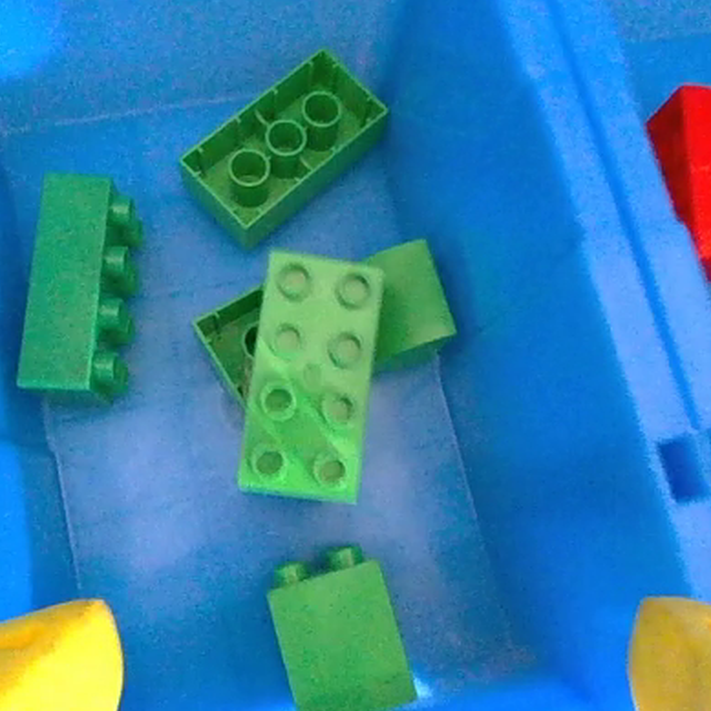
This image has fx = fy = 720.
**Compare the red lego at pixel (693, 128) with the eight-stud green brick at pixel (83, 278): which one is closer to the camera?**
The eight-stud green brick.

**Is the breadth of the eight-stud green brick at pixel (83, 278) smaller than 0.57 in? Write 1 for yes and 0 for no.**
0

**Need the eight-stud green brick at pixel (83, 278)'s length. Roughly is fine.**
Roughly 7 cm.

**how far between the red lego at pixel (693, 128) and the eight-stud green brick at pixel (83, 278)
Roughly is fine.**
Roughly 20 cm.

